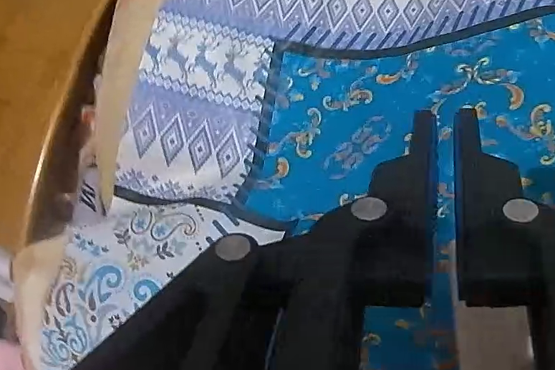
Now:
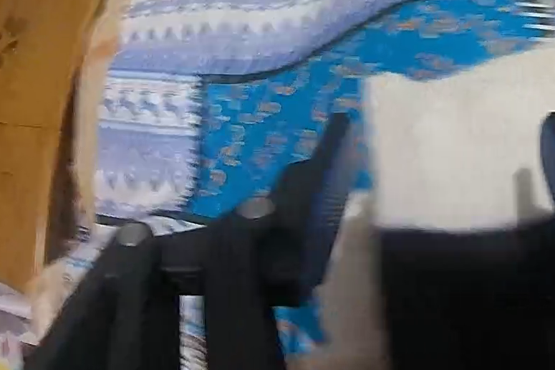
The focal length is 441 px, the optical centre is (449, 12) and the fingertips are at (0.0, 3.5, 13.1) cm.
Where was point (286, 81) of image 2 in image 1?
[386, 68]
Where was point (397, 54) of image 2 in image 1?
[543, 66]
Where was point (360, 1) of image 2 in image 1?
out of view
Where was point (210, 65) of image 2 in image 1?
[288, 29]
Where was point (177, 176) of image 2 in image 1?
[228, 157]
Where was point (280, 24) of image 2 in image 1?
out of view
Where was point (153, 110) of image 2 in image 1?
[209, 71]
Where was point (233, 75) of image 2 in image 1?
[317, 47]
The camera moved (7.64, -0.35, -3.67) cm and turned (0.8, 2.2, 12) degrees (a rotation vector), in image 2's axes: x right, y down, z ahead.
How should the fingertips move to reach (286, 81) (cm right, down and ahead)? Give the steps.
Match in image 1: (386, 68)
Lens distortion: too large to triangulate
Depth by eye ≈ 29.8 cm
Right of the camera ≈ -11.6 cm
Down from the camera ≈ 4.9 cm
Offset = (right, down, depth) − fingertips = (-11.6, 4.9, 29.8) − (0.0, 3.5, 13.1) = (-11.6, 1.4, 16.7) cm
Between the fingers? no
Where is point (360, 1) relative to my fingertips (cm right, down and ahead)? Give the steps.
Match in image 1: out of view, so can't triangulate
Depth by eye ≈ 30.5 cm
Right of the camera = (x − centre x) × depth ÷ focal length = (360 − 449) × 30.5 ÷ 441 = -6.2 cm
Down from the camera = (y − centre y) × depth ÷ focal length = (1 − 12) × 30.5 ÷ 441 = -0.8 cm
Offset = (right, down, depth) − fingertips = (-6.2, -0.8, 30.5) − (0.0, 3.5, 13.1) = (-6.2, -4.3, 17.4) cm
Between the fingers? no
